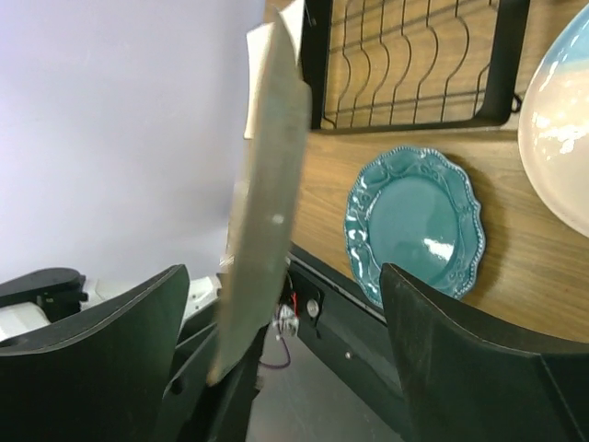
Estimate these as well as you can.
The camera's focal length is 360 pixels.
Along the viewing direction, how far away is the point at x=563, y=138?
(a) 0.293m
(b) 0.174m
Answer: a
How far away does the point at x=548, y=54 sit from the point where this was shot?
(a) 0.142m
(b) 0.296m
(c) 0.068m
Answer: b
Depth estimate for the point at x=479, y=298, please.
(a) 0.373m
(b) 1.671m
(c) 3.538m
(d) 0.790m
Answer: a
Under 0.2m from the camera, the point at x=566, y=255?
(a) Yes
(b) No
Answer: b
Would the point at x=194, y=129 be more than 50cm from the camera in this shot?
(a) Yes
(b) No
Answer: a
